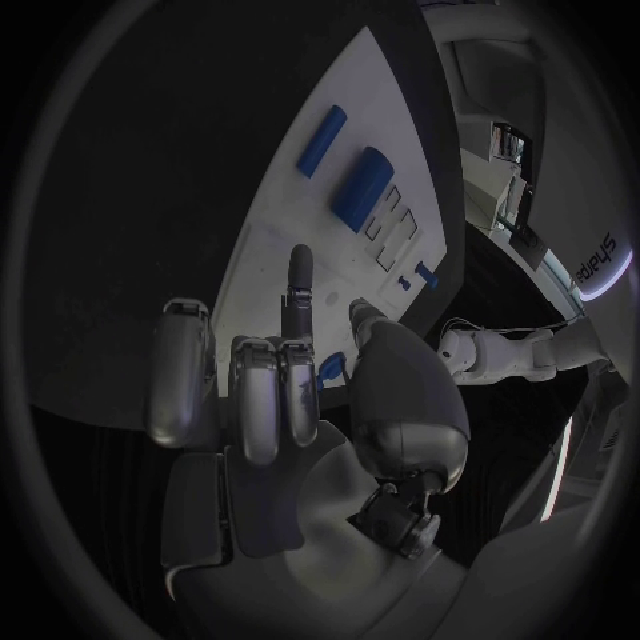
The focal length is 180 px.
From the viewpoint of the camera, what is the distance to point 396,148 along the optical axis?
0.490ft

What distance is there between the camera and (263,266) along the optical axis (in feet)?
0.50

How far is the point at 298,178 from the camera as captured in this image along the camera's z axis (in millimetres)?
132

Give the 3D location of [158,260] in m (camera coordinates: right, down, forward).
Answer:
(-0.133, -0.040, 0.114)

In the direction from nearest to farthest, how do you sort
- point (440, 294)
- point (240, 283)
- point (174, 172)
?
1. point (174, 172)
2. point (240, 283)
3. point (440, 294)

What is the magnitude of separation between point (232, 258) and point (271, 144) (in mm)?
83

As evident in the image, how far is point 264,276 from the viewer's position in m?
0.16

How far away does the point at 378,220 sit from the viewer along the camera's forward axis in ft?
0.61

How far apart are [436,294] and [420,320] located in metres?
0.08

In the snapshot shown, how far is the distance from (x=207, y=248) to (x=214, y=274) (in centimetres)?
2.2

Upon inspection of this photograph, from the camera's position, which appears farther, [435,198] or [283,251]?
[435,198]

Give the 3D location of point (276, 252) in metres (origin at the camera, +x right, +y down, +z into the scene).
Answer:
(-0.034, -0.047, 0.152)

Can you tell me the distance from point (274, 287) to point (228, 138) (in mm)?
112

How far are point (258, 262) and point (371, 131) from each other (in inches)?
5.77

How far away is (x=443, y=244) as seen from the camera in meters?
0.31

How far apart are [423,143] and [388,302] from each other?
22.0cm

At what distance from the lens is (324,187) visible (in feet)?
0.48

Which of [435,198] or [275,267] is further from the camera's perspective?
[435,198]

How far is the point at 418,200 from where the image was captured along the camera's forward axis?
207 millimetres

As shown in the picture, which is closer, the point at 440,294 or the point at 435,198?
the point at 435,198

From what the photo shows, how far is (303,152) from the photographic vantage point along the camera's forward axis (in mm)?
121

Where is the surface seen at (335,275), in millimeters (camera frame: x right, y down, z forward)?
(23, -41, 204)

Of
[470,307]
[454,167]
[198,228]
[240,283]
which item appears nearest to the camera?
[198,228]
